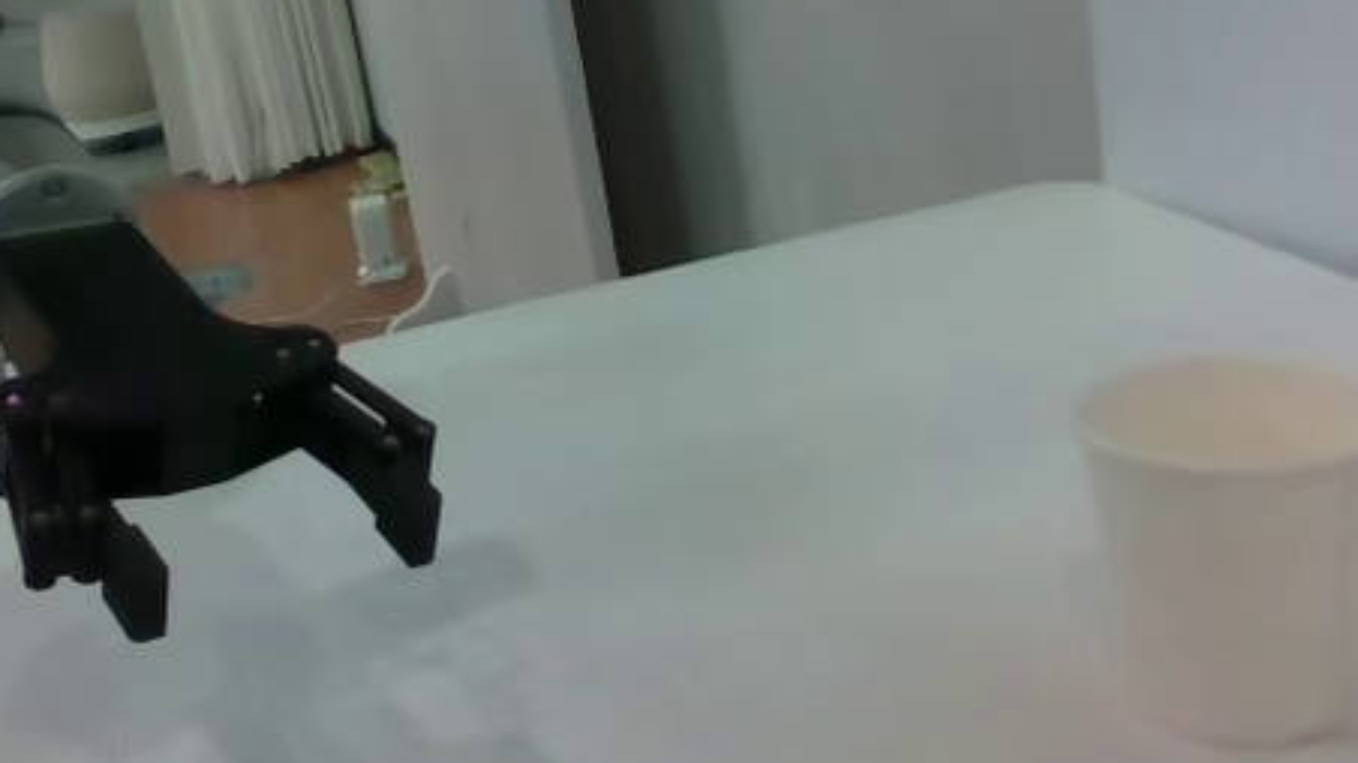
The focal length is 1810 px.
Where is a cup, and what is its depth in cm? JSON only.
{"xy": [1236, 539], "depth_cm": 44.5}
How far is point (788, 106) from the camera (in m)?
1.98
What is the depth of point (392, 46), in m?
3.06
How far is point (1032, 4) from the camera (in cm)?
146.0
